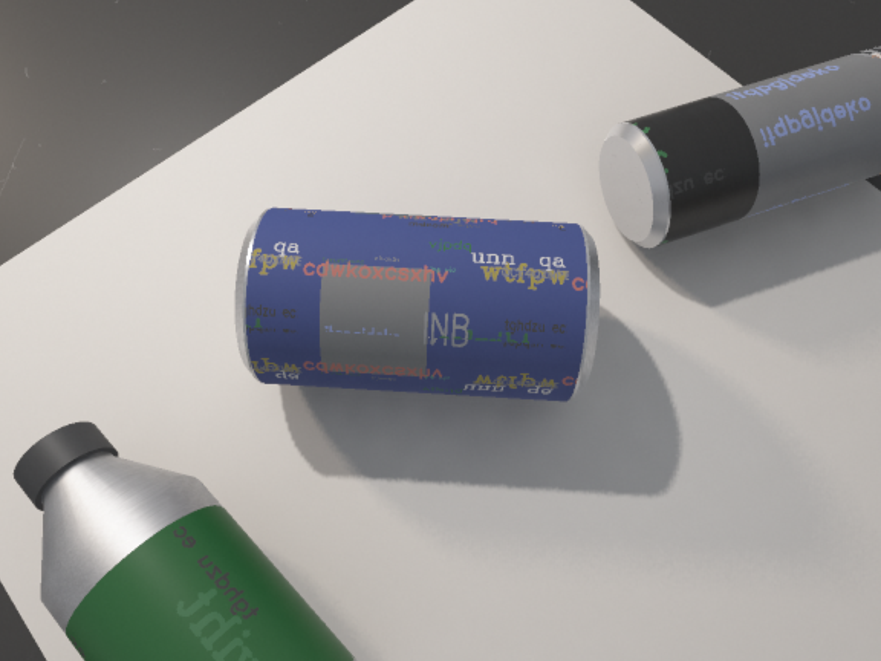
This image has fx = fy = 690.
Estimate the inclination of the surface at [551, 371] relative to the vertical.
About 29 degrees
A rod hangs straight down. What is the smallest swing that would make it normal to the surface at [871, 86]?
About 5 degrees
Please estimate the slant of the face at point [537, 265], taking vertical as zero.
About 86 degrees
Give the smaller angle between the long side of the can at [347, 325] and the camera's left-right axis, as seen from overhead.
About 3 degrees
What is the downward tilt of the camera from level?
About 68 degrees
